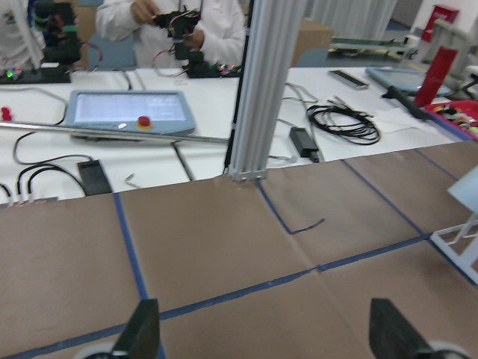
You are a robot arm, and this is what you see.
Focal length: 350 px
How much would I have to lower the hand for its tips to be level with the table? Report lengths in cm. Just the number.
26.1
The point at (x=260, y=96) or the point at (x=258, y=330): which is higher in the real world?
point at (x=260, y=96)
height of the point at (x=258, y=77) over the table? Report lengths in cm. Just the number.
20.9
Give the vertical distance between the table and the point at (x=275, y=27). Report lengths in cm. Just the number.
27.9
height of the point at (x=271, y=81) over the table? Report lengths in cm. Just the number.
20.2
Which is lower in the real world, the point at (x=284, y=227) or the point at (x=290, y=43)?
point at (x=284, y=227)
